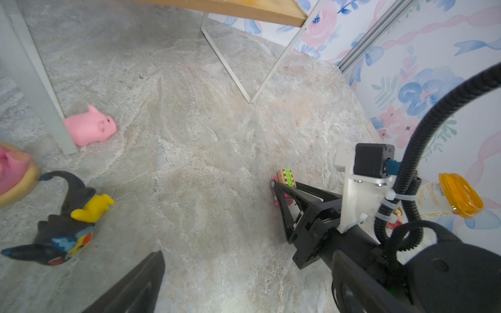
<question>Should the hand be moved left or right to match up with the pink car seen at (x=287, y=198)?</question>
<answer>right</answer>
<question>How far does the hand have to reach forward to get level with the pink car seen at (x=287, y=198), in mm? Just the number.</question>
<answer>154</answer>
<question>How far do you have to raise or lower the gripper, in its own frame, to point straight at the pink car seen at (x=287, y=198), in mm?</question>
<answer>82 down</answer>
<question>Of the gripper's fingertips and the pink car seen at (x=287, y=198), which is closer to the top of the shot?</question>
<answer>The pink car seen at (x=287, y=198)</answer>
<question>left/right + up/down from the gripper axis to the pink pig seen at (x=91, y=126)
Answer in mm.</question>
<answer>165 left, 33 up</answer>
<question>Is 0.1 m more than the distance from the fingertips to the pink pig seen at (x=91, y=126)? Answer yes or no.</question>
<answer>No</answer>
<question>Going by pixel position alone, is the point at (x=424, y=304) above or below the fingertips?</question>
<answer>Below</answer>
